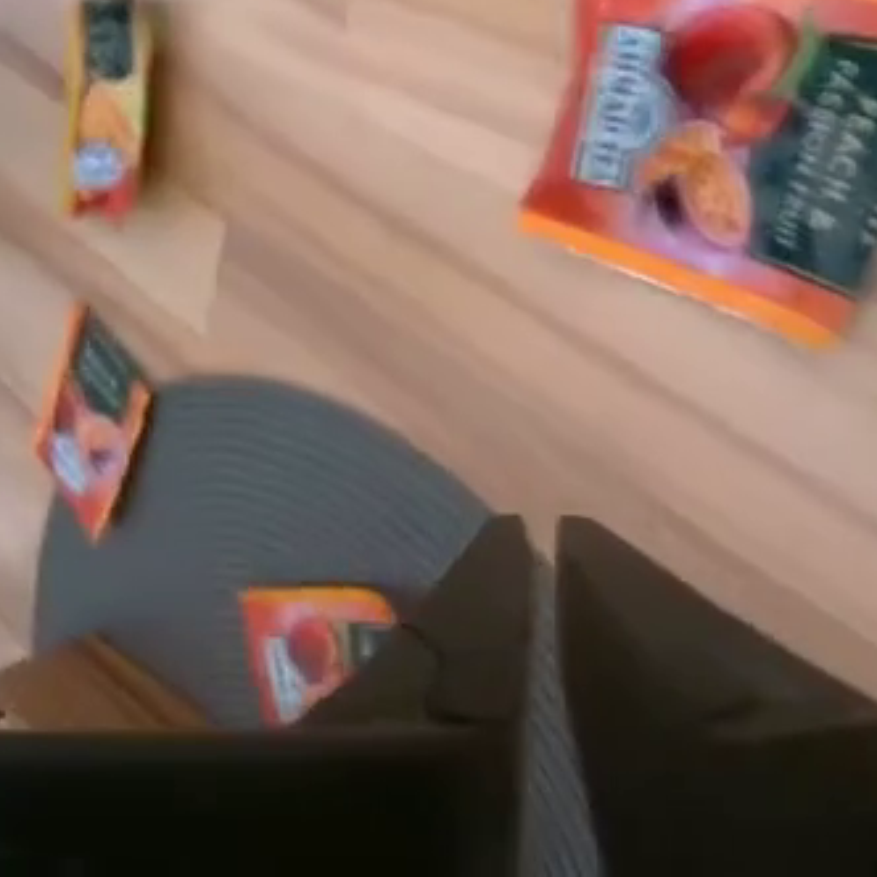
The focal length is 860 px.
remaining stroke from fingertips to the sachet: 3.1 inches.
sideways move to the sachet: Right by 1.8 inches.
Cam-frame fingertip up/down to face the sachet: Up.
